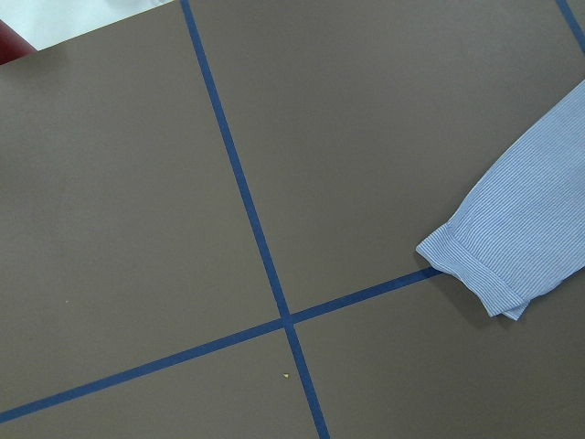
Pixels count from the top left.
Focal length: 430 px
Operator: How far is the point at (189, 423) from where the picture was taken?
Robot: 42cm
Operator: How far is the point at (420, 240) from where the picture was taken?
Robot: 43cm
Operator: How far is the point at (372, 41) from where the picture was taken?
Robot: 48cm
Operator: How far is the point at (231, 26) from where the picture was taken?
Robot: 50cm
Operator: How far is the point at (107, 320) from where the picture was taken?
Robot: 44cm
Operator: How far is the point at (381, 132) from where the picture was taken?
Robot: 46cm
